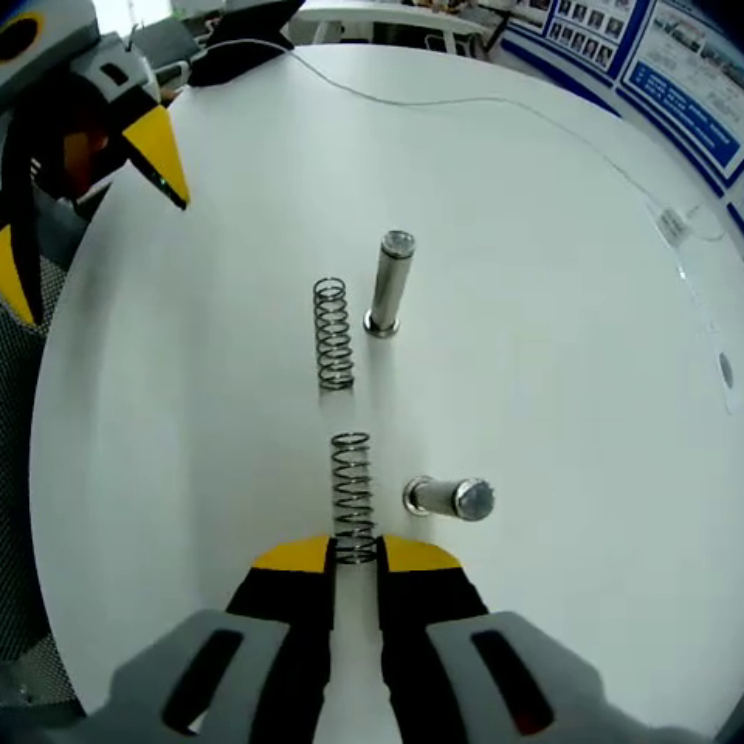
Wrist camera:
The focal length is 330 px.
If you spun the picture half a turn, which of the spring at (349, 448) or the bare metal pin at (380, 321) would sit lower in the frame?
The bare metal pin.
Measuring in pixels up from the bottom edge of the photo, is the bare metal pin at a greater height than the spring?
Yes.
